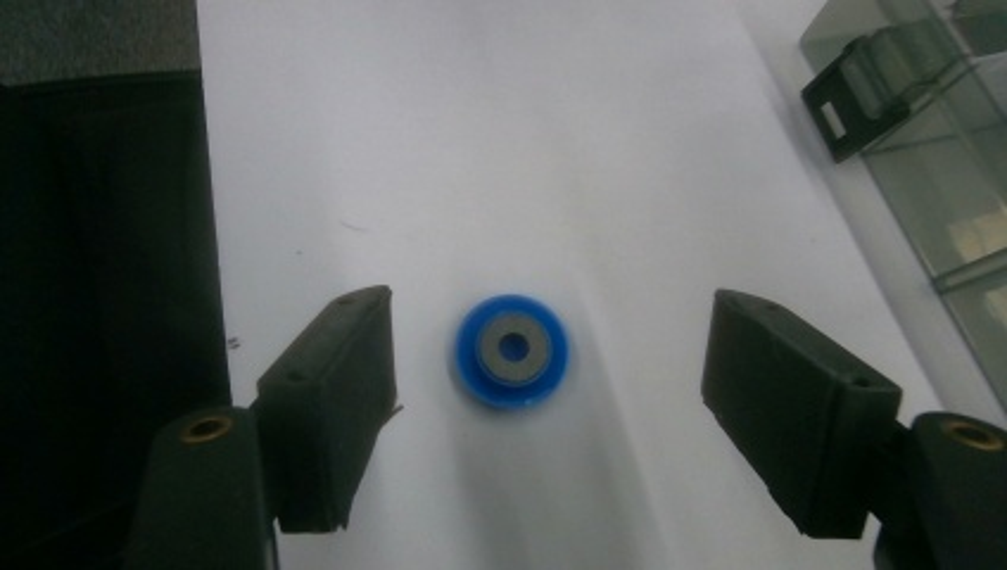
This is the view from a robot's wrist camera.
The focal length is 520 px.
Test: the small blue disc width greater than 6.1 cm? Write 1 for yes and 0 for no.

0

